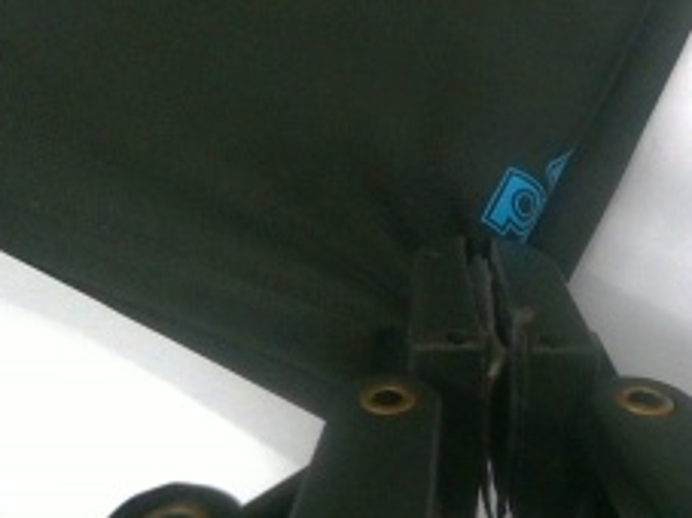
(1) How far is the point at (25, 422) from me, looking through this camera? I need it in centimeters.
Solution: 15.7
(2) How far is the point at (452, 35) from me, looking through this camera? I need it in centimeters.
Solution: 13.9
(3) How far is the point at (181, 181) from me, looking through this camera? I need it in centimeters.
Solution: 15.4
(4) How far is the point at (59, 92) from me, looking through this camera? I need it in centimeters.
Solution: 17.7
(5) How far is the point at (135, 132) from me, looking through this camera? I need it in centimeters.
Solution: 16.7
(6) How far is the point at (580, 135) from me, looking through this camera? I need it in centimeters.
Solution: 11.9
